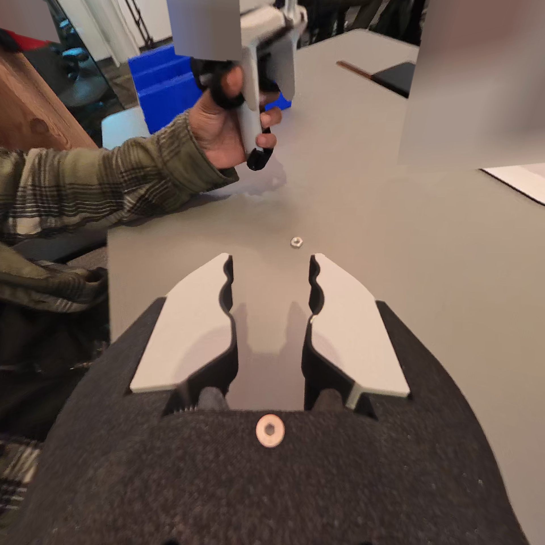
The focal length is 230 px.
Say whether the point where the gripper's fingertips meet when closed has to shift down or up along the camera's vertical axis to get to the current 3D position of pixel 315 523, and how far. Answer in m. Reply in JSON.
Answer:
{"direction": "down", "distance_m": 0.051}

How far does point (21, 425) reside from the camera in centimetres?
22.6

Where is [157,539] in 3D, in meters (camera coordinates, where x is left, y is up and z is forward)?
(0.018, -0.042, 0.036)

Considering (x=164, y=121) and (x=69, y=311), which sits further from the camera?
(x=164, y=121)

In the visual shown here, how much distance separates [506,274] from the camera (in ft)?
0.772

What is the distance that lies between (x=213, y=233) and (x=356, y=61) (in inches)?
22.76

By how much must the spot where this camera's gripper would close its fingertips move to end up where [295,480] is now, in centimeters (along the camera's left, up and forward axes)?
(-0.4, -4.8, -10.1)

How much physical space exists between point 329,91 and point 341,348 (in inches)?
23.44

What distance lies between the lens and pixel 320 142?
0.401 metres

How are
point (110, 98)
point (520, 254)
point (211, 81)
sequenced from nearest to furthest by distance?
point (211, 81), point (520, 254), point (110, 98)

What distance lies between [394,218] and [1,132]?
2.868 ft

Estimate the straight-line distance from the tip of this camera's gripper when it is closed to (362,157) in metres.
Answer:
0.315

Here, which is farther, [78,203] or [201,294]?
[78,203]

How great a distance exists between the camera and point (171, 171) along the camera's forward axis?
0.966 feet

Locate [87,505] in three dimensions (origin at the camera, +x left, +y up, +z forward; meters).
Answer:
(0.032, -0.040, 0.039)

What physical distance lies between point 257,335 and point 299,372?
0.055 metres

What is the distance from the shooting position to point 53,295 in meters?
0.313

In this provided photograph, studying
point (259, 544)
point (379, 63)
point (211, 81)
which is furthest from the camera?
point (379, 63)

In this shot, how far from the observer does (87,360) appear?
290 millimetres

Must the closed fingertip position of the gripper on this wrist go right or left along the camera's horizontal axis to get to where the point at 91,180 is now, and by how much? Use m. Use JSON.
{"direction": "left", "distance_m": 0.250}

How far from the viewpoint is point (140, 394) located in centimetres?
6.0

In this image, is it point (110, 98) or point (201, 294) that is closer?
point (201, 294)

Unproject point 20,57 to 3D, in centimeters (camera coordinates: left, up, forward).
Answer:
(60.7, 51.8, 55.0)

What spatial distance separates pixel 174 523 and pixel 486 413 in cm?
24.4

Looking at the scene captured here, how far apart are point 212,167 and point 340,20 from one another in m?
2.892

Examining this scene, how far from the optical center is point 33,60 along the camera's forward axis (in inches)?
64.11

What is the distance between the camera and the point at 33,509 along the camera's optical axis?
41mm
